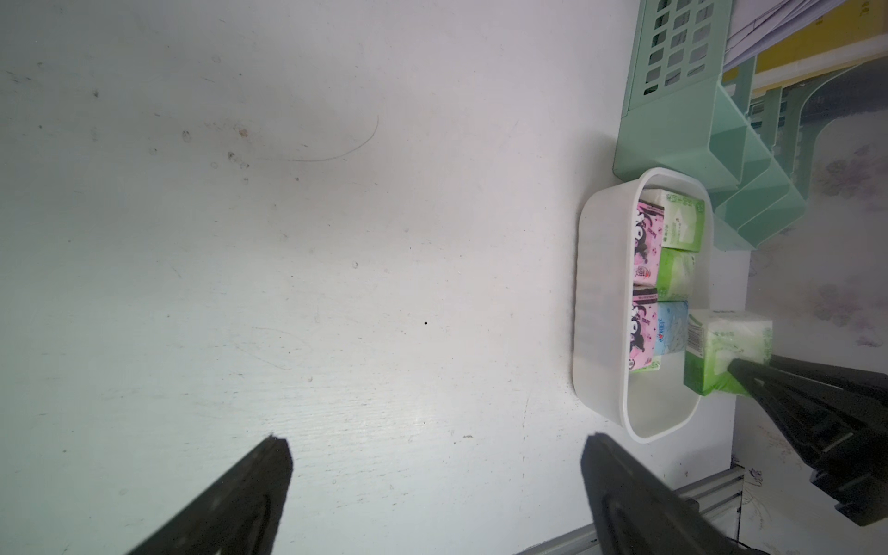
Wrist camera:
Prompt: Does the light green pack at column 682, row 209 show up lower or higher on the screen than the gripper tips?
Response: higher

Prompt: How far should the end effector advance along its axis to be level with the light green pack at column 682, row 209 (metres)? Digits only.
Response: 0.251

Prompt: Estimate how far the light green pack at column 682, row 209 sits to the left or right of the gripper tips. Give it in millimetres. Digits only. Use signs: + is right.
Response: 253

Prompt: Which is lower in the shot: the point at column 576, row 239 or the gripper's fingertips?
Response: the gripper's fingertips

